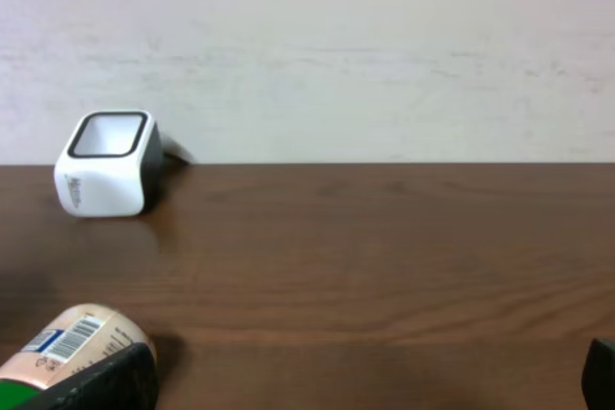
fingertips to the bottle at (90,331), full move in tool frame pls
left: 0.153 meters, then down: 0.079 meters, then forward: 0.116 meters
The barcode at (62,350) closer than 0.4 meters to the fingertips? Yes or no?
yes
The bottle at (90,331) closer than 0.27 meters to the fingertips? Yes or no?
yes
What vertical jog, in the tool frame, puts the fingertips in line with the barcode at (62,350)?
down: 0.080 meters
